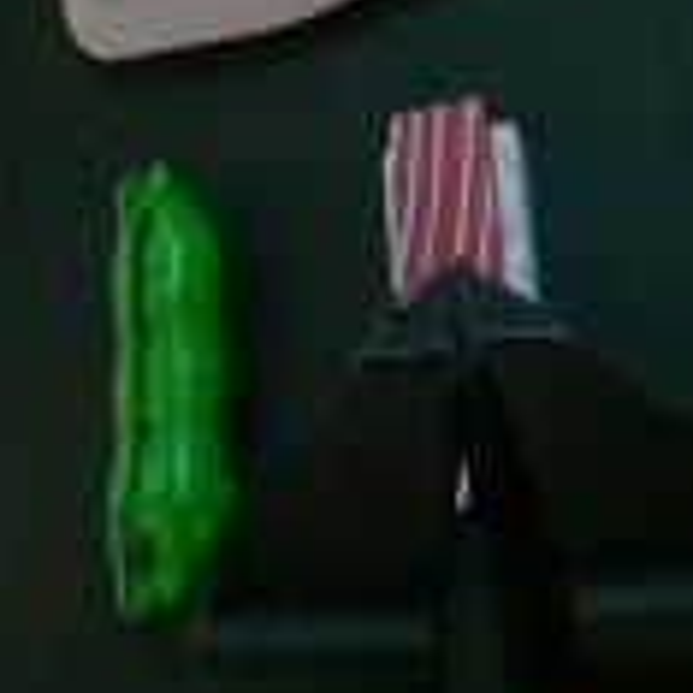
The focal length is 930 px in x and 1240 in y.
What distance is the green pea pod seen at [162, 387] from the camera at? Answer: around 239 mm
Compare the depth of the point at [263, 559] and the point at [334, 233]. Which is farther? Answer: the point at [334, 233]
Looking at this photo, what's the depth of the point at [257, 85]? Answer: around 257 mm
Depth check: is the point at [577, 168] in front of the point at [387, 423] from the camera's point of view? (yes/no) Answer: no
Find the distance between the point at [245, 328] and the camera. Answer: around 254 mm
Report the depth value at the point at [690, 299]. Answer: around 222 mm
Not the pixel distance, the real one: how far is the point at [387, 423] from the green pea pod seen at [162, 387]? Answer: around 150 mm
